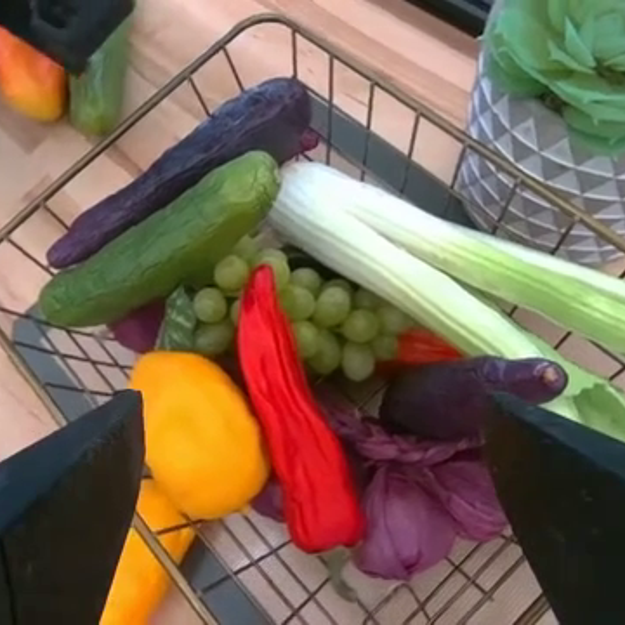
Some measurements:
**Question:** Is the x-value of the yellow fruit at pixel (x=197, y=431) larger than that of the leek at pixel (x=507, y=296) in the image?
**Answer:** No

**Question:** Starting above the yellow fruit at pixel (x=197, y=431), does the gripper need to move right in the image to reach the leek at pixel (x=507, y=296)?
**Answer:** Yes

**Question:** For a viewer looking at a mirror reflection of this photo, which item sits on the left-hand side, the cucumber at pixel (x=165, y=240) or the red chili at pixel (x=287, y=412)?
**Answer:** The red chili

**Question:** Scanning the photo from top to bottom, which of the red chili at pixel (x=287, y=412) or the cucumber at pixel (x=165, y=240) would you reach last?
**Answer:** The red chili

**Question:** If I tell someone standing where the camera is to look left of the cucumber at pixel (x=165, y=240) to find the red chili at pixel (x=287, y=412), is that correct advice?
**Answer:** No

